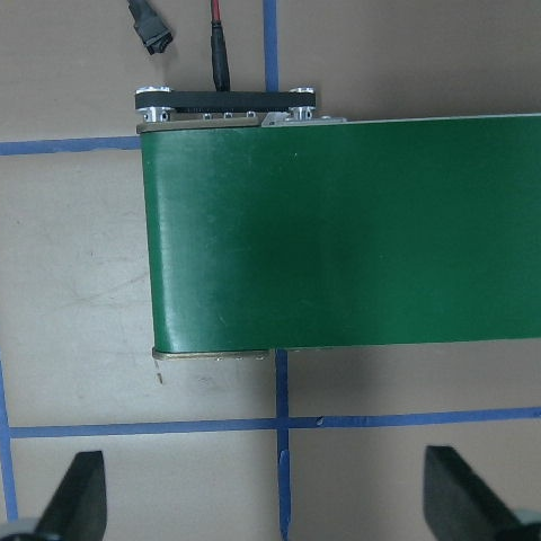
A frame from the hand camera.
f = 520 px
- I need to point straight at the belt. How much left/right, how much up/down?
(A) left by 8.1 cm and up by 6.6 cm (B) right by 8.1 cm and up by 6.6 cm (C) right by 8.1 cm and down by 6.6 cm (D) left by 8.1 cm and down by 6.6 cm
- B
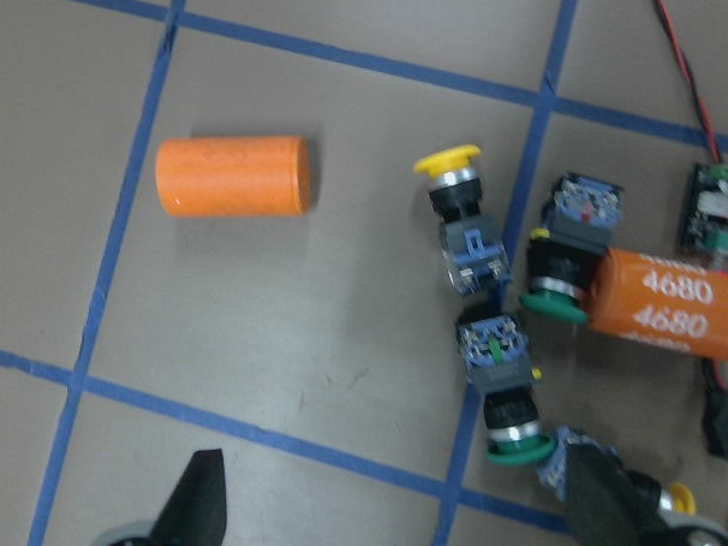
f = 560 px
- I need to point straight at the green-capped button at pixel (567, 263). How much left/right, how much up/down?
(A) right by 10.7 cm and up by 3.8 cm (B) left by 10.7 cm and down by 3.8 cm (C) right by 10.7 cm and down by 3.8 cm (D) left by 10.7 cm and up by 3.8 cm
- A
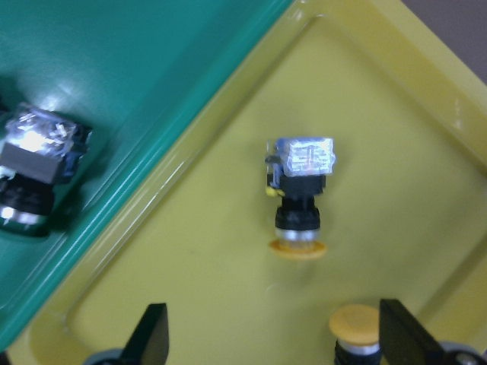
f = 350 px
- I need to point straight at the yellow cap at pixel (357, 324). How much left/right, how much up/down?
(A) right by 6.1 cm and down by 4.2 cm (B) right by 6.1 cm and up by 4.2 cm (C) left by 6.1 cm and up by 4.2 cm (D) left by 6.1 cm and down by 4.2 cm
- A
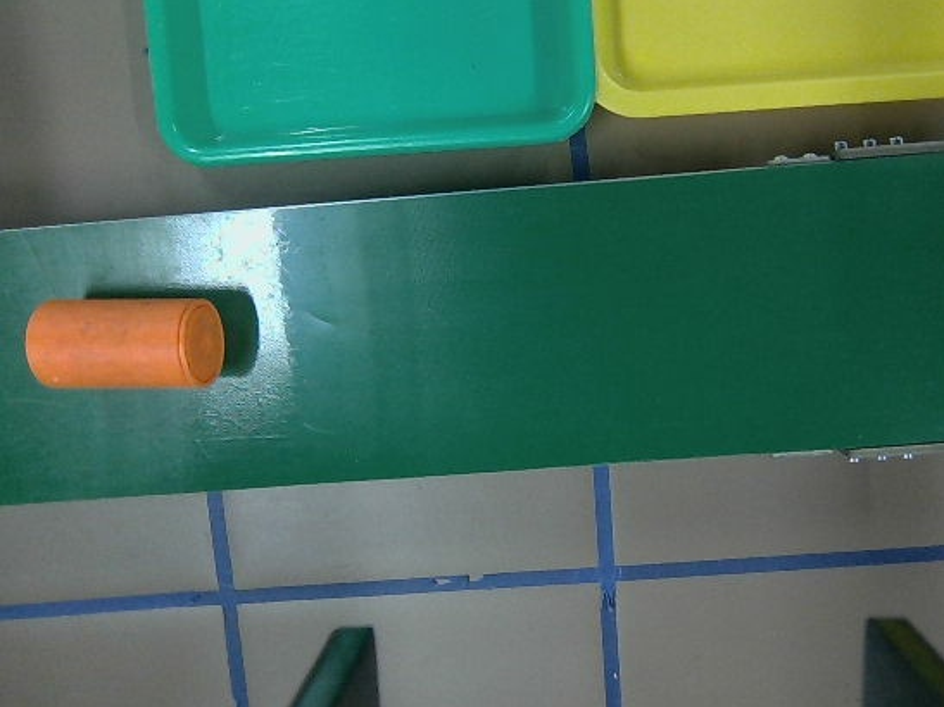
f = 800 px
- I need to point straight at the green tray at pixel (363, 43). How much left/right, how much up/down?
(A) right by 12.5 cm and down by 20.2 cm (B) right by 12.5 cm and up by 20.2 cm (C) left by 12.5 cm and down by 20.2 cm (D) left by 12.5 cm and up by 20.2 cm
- D
